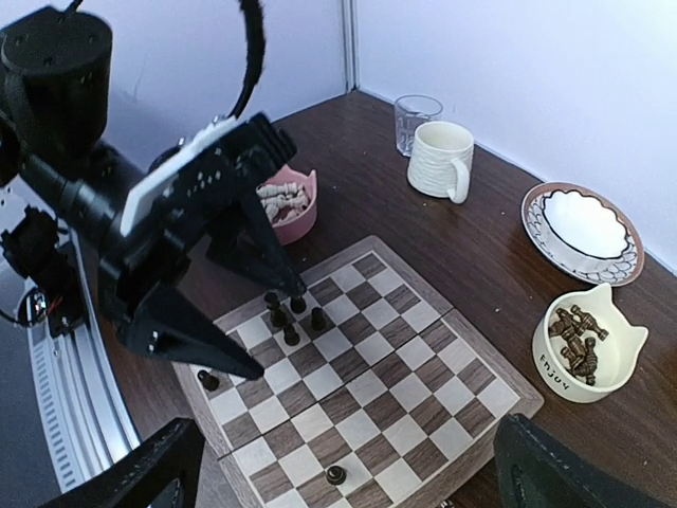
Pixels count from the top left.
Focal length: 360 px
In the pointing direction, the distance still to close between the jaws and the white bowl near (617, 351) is 8 inches.
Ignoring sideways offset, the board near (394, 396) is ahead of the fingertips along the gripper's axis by 7 inches.
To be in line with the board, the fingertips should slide 2 inches right.
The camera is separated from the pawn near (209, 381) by 13 inches.
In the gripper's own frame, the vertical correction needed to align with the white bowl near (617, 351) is 6 inches down.
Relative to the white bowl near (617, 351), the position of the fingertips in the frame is lower.
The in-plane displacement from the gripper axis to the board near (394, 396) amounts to 2 inches right and 6 inches down.
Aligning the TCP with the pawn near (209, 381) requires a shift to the left.
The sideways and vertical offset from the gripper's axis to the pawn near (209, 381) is 5 inches left and 6 inches down.
